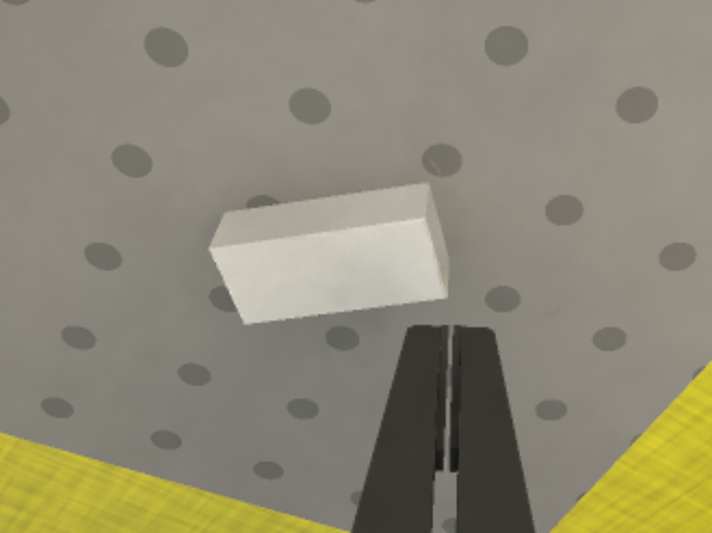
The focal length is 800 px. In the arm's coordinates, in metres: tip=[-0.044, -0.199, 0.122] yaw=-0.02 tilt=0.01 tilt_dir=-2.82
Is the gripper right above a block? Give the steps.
Block: at (334, 254)
Going straight down, the gripper lands at: (458, 162)
Gap right in the picture ≈ -0.033 m
Gap up in the picture ≈ -0.019 m
Picture right, in the arm's axes = (cos(yaw), sin(yaw)) = (cos(-0.02), sin(-0.02)) = (1.000, -0.020)
Picture up, in the arm's axes = (-sin(yaw), cos(yaw)) = (0.020, 1.000)
Move = gap right * picture right + gap up * picture up = -0.033 * (1.000, -0.020) + (-0.019) * (0.020, 1.000) = (-0.033, -0.018) m
New position = tip + move = (-0.044, -0.199) + (-0.033, -0.018) = (-0.077, -0.217) m
Length of the move = sqrt((-0.033)^2 + (-0.018)^2) = 0.038 m
Lined up (within 0.02 m)? 0.038 >= 0.02, so no
